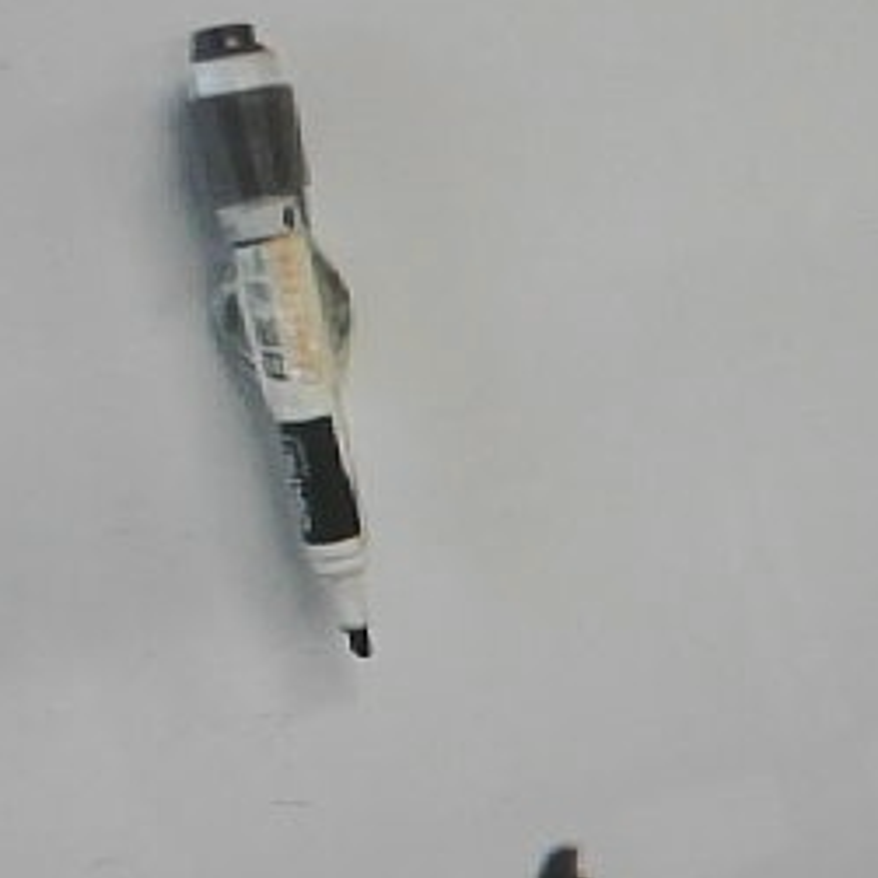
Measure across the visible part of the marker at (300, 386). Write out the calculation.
True size ~ 13.7 cm
Edges: (224, 25), (357, 654)
Size in pixels = sqrt((357 - 224)**2 + (654 - 25)**2) = 643 px
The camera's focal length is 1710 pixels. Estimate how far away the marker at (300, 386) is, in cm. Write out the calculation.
Depth = focal length * true size / size in pixels = 1710 * 13.7 / 643 = 36.4 cm
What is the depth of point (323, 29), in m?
0.366
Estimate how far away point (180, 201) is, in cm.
37.4
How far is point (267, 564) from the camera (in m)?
0.408
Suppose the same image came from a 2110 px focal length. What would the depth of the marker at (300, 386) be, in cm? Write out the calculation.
Depth = focal length * true size / size in pixels = 2110 * 13.7 / 643 = 45.0 cm
